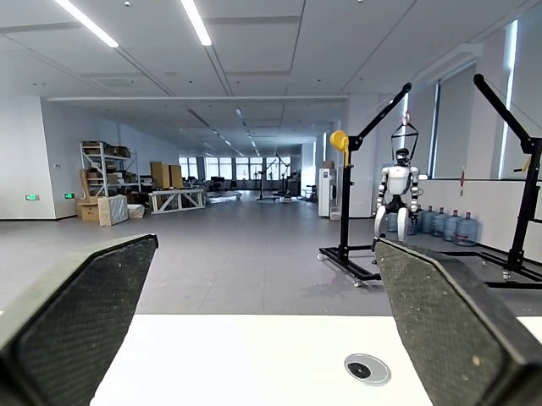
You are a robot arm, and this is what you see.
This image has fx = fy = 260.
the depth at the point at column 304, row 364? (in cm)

Depth: 35.2 cm.

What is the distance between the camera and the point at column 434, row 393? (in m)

0.062 m, roughly.

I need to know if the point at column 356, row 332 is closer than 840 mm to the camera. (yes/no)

Yes

